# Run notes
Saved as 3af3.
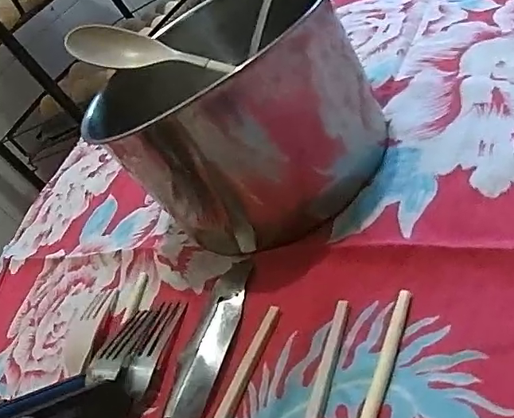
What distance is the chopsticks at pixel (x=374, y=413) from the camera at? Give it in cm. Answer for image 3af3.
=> 13.5 cm
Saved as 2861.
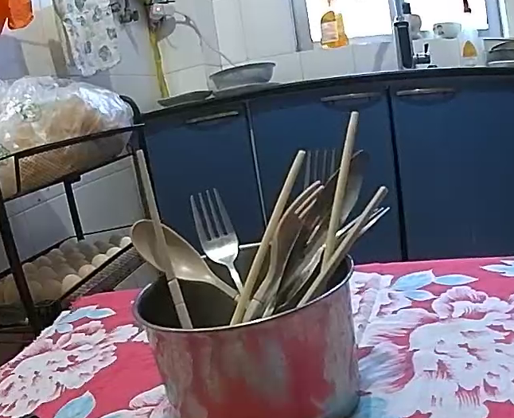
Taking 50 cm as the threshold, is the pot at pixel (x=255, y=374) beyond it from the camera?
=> No
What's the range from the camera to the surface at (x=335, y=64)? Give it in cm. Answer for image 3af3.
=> 18.1 cm
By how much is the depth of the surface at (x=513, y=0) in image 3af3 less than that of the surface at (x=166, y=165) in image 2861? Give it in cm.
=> 117.5 cm
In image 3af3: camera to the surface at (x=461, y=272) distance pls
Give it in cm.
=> 15.5 cm
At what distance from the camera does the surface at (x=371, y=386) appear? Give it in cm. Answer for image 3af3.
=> 14.1 cm
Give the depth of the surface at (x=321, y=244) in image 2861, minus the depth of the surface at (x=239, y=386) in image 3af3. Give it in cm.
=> 11.6 cm
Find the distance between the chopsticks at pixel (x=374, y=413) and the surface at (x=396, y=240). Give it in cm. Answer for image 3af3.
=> 6.9 cm
